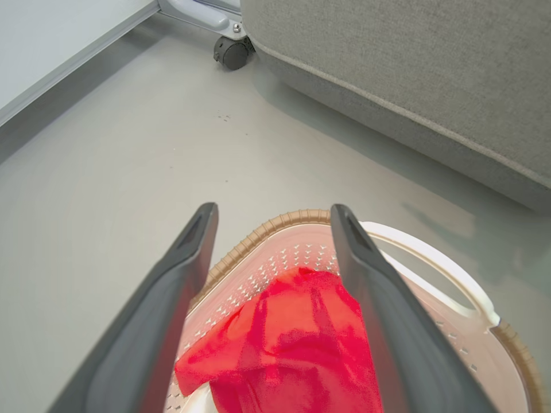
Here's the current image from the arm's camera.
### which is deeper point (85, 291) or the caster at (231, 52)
The caster at (231, 52) is more distant.

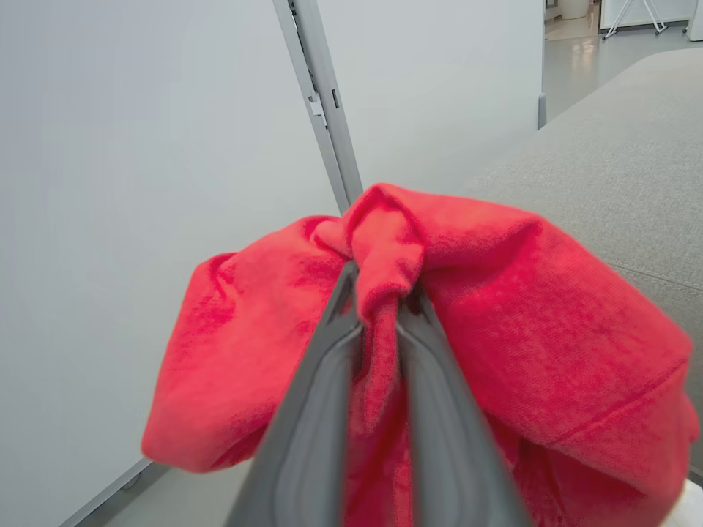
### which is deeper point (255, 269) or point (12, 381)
Point (12, 381) is more distant.

